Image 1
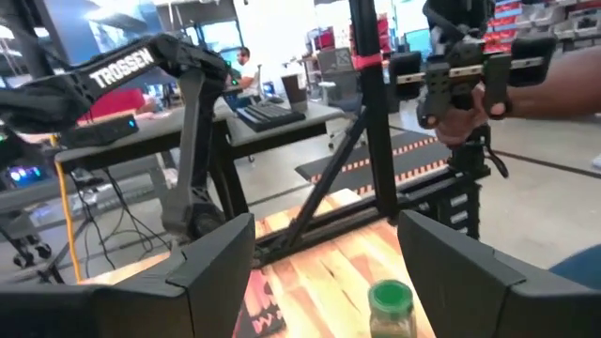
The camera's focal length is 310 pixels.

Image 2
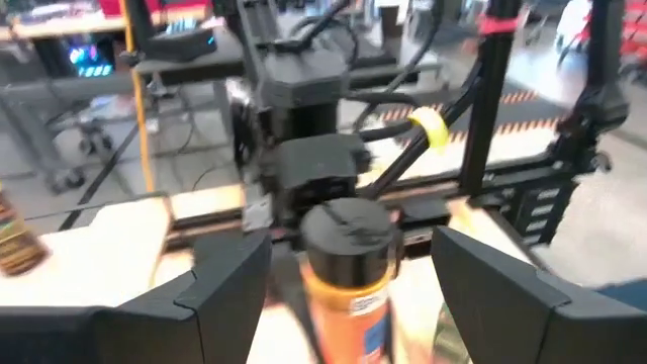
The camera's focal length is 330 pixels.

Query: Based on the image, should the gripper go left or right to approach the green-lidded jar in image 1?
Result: right
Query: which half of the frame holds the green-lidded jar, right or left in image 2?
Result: left
